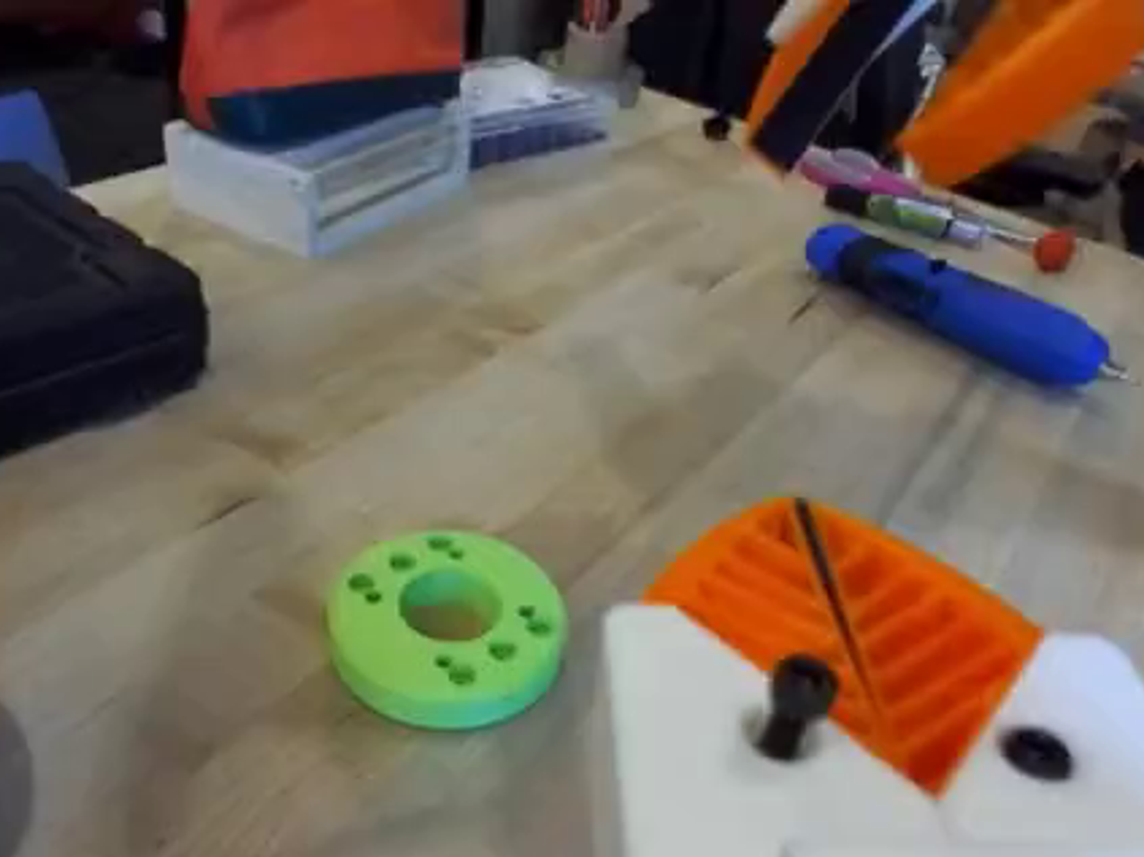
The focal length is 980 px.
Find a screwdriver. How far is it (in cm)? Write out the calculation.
Position in the image: (985, 314)
Edge pixels: (952, 341), (984, 278)
Size in pixels = √((984 − 952)² + (341 − 278)²) = 71 px
Physical size ≈ 4.3 cm
Depth = focal length × physical size ÷ size in pixels = 980 × 4.3 ÷ 71 = 59.4 cm
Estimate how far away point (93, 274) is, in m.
0.434
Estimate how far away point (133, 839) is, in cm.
29.6
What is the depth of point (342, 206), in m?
0.623
